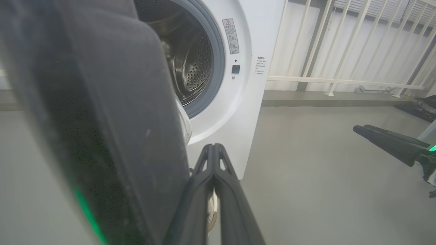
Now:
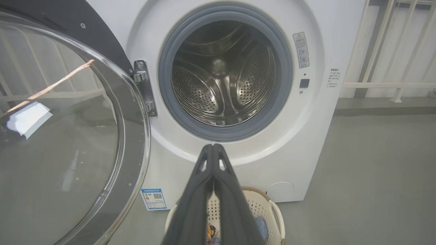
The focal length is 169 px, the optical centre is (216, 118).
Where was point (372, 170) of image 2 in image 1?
[302, 152]
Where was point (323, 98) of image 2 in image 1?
[252, 84]
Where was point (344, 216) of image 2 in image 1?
[275, 190]
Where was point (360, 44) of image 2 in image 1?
[303, 42]
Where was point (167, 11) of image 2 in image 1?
out of view
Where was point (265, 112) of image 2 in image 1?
[201, 95]
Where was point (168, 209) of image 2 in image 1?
hidden
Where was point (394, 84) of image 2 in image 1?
[328, 80]
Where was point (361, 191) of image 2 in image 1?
[291, 168]
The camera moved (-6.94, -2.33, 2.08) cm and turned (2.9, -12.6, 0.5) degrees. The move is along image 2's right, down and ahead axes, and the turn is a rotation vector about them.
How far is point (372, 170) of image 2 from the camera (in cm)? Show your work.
Match in image 1: (302, 152)
Lens distortion: too large to triangulate
Estimated depth ≈ 74.8 cm
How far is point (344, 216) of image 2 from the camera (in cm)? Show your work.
Match in image 1: (275, 190)
Lens distortion: too large to triangulate
Estimated depth ≈ 56.0 cm
